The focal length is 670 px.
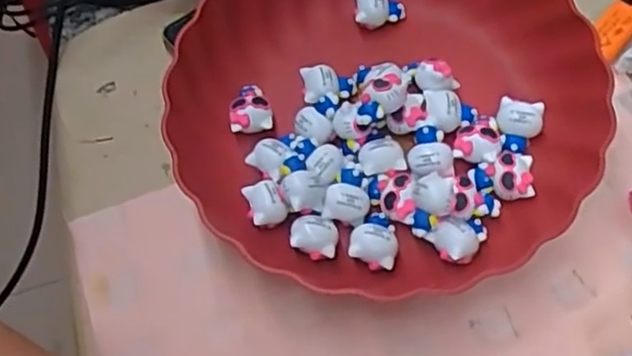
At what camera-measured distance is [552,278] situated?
364 mm

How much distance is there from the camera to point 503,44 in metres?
0.44

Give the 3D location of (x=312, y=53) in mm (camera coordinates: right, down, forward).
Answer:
(-2, -84, 447)

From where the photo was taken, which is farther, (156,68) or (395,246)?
(156,68)

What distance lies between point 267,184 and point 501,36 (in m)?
0.18

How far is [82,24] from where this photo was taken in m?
0.50

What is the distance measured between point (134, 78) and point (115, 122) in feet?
0.12

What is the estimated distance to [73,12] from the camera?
49.9 centimetres

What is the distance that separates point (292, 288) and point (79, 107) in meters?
0.20

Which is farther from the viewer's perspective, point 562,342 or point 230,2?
point 230,2

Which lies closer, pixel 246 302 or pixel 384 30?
pixel 246 302

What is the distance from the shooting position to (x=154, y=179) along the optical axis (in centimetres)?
42.2

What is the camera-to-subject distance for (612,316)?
13.68 inches

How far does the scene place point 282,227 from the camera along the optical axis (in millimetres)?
376

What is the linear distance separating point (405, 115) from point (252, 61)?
0.354 ft

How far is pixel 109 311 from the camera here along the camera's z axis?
1.252 feet

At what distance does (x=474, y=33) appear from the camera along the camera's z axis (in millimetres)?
442

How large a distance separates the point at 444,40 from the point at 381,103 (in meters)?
0.10

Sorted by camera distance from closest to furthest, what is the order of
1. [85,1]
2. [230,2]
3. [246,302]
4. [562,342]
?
[562,342] → [246,302] → [230,2] → [85,1]

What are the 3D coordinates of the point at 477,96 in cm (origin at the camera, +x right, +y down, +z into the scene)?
(10.9, -5.5, 45.3)

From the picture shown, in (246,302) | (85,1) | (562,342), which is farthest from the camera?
(85,1)

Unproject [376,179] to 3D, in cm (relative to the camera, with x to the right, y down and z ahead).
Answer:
(3.4, 0.1, 38.4)

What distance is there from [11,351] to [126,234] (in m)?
0.09
